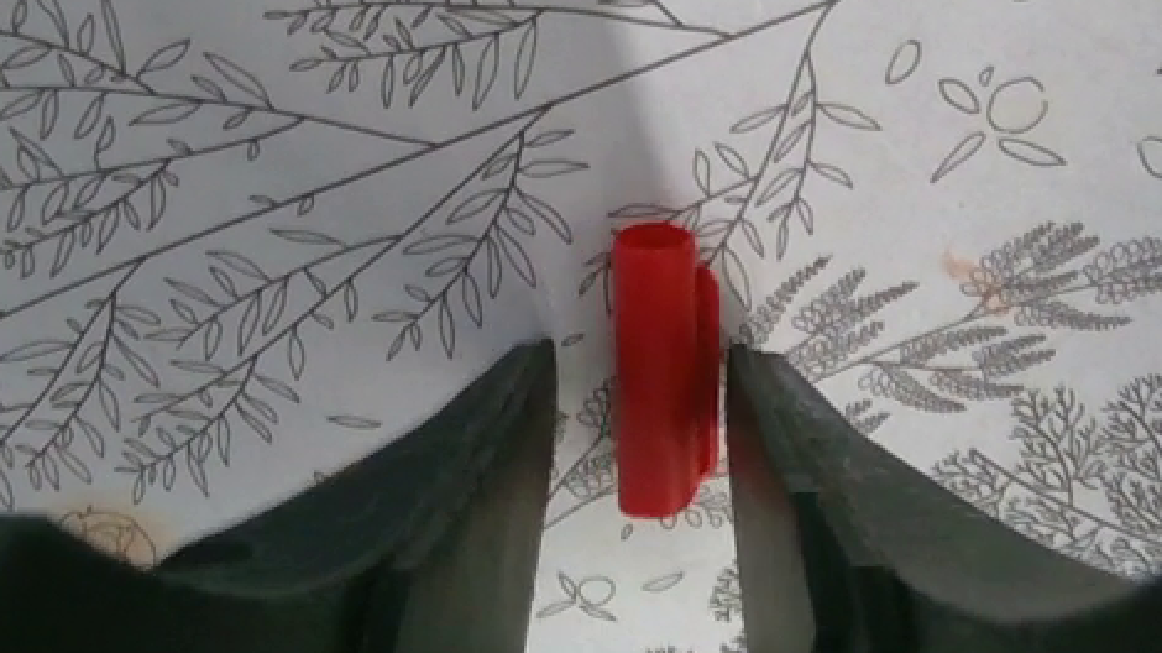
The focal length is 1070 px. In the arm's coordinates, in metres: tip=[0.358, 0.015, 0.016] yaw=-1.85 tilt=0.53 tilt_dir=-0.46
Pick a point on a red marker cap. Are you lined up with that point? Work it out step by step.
Red marker cap: pixel (668, 367)
Where the gripper would land: (630, 375)
Error right in the image ≈ 0.004 m
Error up in the image ≈ 0.003 m
Image right, in the arm's axes = (cos(yaw), sin(yaw)) = (cos(-1.85), sin(-1.85)) = (-0.276, -0.961)
Image up, in the arm's axes = (-sin(yaw), cos(yaw)) = (0.961, -0.276)
Move = error right × image right + error up × image up = 0.004 × (-0.276, -0.961) + 0.003 × (0.961, -0.276) = (0.002, -0.005) m
New position = tip + move = (0.358, 0.015) + (0.002, -0.005) = (0.360, 0.010) m
Length of the move = √(0.002² + (-0.005)²) = 0.005 m
Lined up (within 0.02 m)? 0.005 < 0.02, so yes
